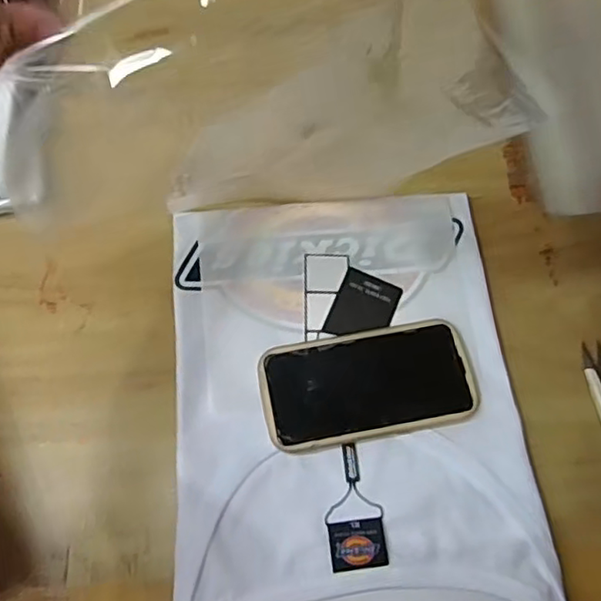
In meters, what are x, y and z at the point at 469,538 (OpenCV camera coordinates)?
(0.119, 0.170, 0.441)

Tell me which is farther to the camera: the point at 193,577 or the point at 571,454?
the point at 571,454

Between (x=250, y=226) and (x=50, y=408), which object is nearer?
(x=50, y=408)

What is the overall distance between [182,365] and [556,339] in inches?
11.97

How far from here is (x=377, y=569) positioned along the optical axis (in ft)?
1.394

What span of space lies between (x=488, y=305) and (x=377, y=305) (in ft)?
0.298

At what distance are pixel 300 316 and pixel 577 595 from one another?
29.1cm

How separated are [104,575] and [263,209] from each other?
31.1 cm

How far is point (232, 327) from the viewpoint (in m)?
0.488

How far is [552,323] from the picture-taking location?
51.1cm

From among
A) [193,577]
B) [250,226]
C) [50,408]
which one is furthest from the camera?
[250,226]

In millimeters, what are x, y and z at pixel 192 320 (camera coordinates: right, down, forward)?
(-88, 16, 485)

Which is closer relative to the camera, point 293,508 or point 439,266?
point 293,508

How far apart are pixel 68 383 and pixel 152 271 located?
0.371 ft

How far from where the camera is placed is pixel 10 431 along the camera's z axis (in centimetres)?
46.2

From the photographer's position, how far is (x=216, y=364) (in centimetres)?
47.3

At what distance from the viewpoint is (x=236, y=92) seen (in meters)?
0.487

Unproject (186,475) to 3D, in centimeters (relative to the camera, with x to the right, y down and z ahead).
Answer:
(-8.3, 12.6, 43.5)

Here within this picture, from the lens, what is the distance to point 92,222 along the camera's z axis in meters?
0.520

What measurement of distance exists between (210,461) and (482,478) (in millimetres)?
200

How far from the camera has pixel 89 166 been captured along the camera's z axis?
0.517 meters

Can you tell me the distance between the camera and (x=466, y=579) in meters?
0.429

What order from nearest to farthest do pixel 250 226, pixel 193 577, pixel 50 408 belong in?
1. pixel 193 577
2. pixel 50 408
3. pixel 250 226
